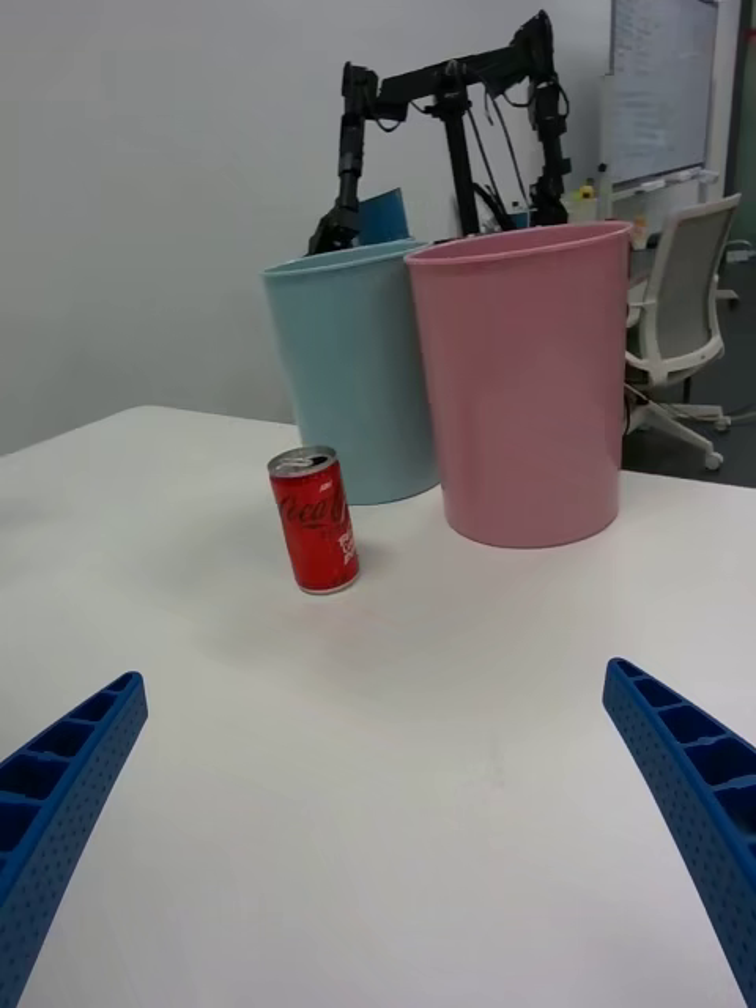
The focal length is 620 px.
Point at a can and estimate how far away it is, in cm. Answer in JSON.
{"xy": [311, 498], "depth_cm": 43.9}
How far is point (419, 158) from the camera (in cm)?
236.8
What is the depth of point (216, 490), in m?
0.699
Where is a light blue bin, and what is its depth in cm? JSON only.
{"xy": [347, 344], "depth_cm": 52.8}
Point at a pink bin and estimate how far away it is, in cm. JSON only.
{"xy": [523, 363], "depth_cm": 41.7}
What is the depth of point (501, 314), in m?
0.405
